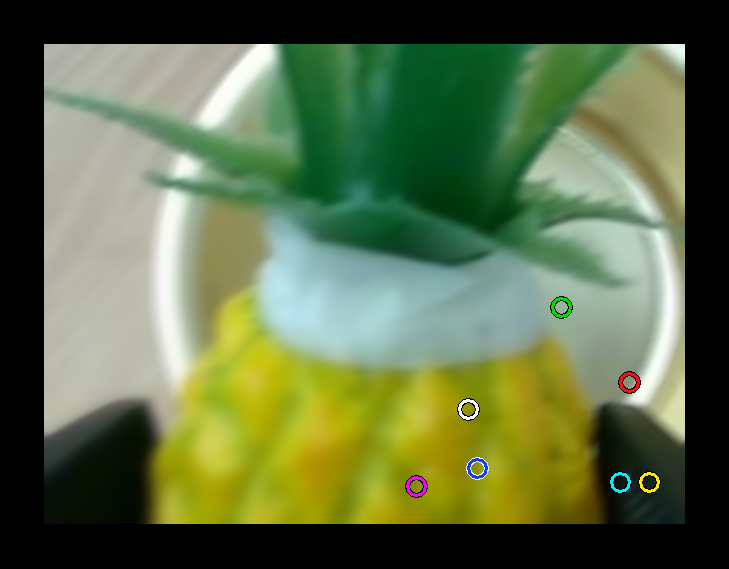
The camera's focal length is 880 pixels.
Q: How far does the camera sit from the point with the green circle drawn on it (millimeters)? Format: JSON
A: {"estimate_mm": 277}
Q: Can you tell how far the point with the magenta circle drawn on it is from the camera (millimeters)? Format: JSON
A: {"estimate_mm": 92}
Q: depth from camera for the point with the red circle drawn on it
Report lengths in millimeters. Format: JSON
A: {"estimate_mm": 270}
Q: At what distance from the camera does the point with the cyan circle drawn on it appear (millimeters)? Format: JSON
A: {"estimate_mm": 105}
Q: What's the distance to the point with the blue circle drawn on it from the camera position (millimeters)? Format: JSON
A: {"estimate_mm": 94}
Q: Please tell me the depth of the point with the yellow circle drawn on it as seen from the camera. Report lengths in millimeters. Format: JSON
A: {"estimate_mm": 95}
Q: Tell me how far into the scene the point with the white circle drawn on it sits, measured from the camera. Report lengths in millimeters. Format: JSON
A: {"estimate_mm": 95}
